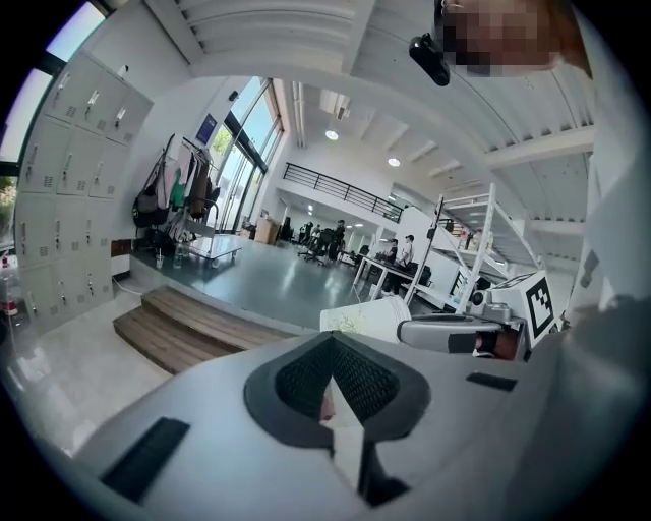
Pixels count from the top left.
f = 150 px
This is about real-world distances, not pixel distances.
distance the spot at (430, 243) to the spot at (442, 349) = 161.7cm
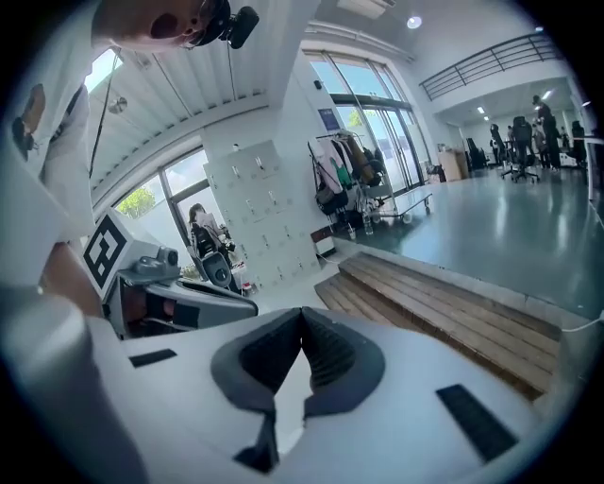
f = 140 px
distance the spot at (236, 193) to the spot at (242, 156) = 46.7cm
